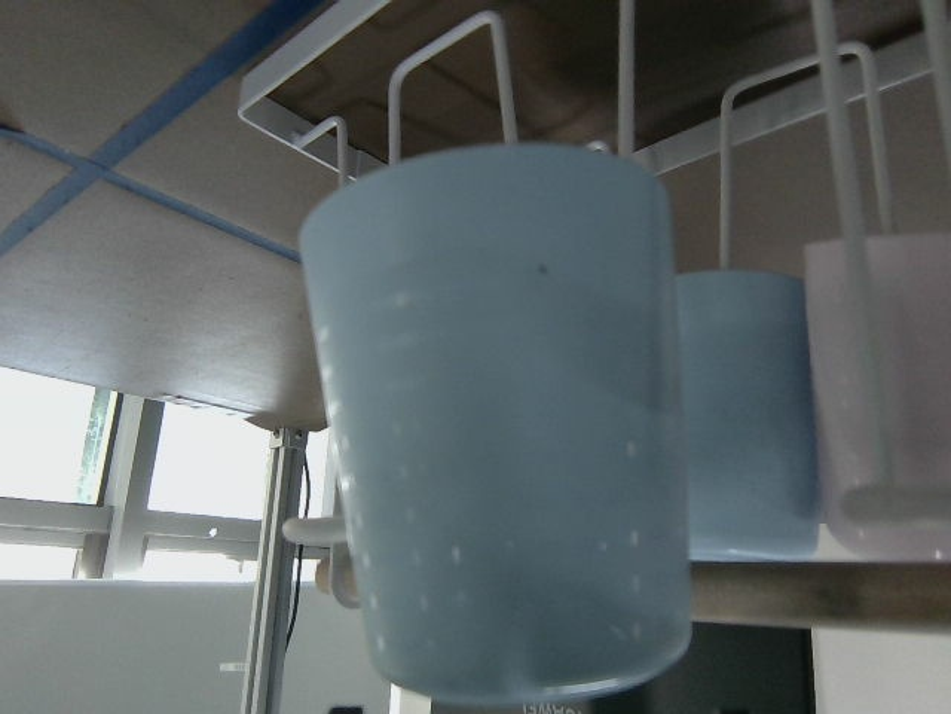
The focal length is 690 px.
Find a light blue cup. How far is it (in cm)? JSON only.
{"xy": [491, 283], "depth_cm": 12.2}
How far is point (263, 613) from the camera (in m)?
0.749
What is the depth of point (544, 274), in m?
0.123
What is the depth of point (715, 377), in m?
0.203
